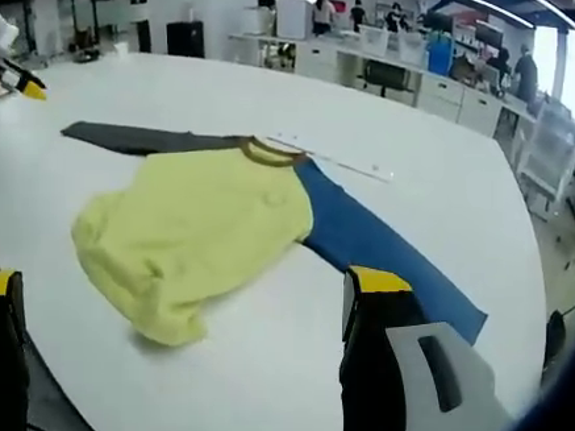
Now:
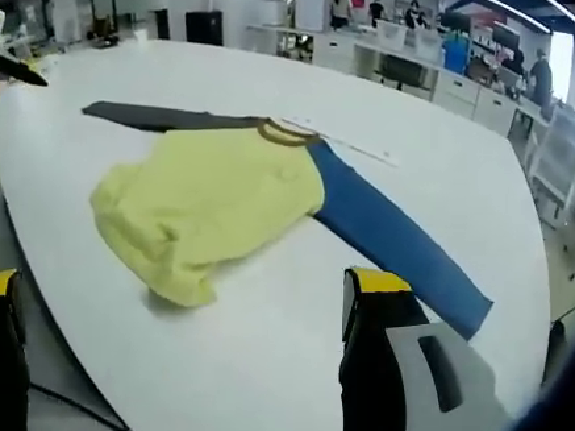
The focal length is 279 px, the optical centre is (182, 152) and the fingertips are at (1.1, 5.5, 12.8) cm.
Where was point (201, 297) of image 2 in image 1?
[189, 335]
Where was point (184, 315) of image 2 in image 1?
[172, 354]
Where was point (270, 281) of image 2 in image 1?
[260, 313]
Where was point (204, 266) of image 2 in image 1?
[192, 304]
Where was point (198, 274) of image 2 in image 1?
[185, 313]
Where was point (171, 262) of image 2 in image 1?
[157, 302]
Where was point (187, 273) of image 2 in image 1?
[174, 313]
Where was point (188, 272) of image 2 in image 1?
[176, 311]
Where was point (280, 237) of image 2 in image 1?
[269, 268]
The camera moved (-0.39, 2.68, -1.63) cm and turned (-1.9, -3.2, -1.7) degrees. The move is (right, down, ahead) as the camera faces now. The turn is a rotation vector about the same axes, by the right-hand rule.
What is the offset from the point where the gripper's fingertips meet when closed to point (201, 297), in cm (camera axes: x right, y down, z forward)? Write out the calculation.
Match in image 1: (189, 335)
Lens distortion: too large to triangulate
Estimated depth ≈ 25.5 cm
Right of the camera ≈ 1.9 cm
Down from the camera ≈ 14.7 cm
Offset = (right, down, depth) − fingertips = (1.9, 14.7, 25.5) − (1.1, 5.5, 12.8) = (0.8, 9.2, 12.7) cm
Between the fingers? no
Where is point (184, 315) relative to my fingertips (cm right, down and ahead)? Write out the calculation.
Match in image 1: (172, 354)
Lens distortion: too large to triangulate
Estimated depth ≈ 24.2 cm
Right of the camera ≈ 0.2 cm
Down from the camera ≈ 16.1 cm
Offset = (right, down, depth) − fingertips = (0.2, 16.1, 24.2) − (1.1, 5.5, 12.8) = (-0.9, 10.6, 11.4) cm
Between the fingers? no
